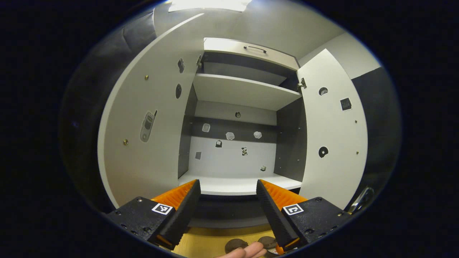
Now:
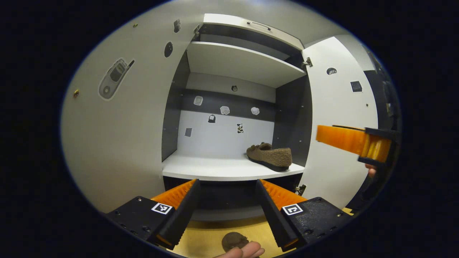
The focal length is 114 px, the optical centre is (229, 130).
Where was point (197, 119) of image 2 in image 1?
[206, 144]
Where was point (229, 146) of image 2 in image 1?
[235, 167]
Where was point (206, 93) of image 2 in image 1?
[213, 121]
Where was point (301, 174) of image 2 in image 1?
[299, 188]
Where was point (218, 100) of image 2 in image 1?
[224, 126]
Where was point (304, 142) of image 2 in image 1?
[301, 160]
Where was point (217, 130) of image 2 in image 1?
[223, 154]
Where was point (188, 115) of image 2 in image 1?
[198, 141]
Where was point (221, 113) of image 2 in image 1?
[227, 139]
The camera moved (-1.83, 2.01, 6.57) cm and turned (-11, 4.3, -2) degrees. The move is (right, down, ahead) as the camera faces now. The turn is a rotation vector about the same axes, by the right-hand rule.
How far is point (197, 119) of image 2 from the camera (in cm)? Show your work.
Match in image 1: (206, 144)
Lens distortion: small
With the camera's turn undone = (206, 144) rotated by (11, -4.3, 2) degrees = (197, 121)
Shift in y = 121 - 119 = 2 px, too small to triangulate
Depth ≈ 50.8 cm
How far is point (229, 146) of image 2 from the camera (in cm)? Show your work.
Match in image 1: (235, 167)
Lens distortion: too large to triangulate
Depth ≈ 55.1 cm
